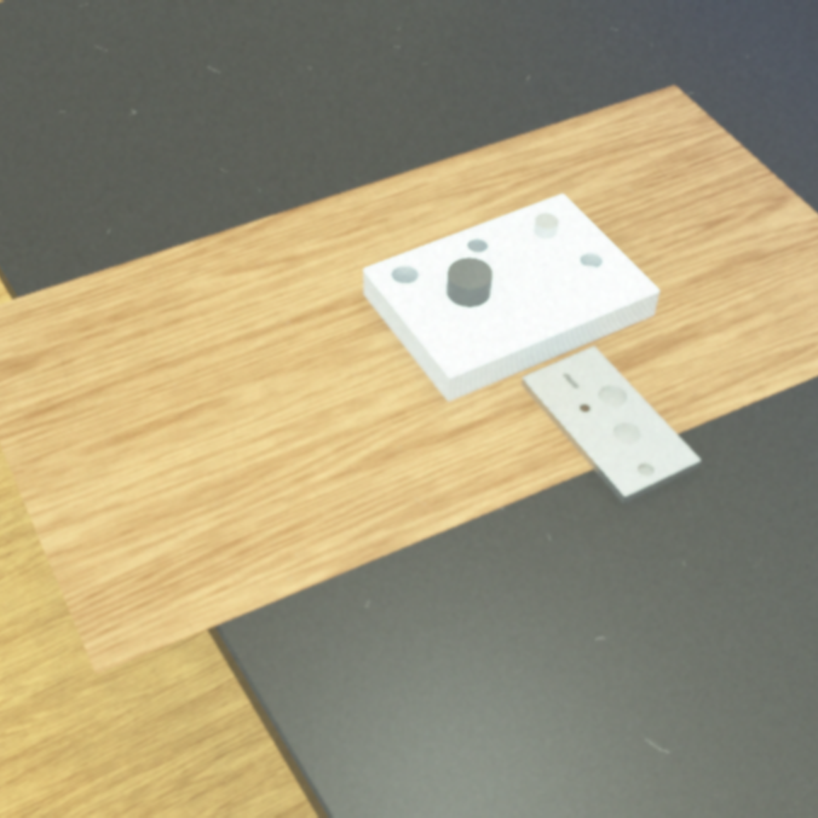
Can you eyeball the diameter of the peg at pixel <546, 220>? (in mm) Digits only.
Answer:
19
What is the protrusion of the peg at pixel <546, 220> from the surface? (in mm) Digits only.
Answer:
10
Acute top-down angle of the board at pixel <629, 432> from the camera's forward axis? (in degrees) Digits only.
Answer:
32
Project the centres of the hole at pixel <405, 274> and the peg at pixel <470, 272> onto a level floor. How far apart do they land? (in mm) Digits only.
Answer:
48
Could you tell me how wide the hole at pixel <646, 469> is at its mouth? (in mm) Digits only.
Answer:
11
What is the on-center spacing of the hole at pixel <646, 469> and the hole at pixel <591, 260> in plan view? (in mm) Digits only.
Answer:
183
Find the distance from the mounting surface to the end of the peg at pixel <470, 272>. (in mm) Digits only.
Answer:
19
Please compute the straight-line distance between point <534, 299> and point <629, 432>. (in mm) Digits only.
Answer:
122
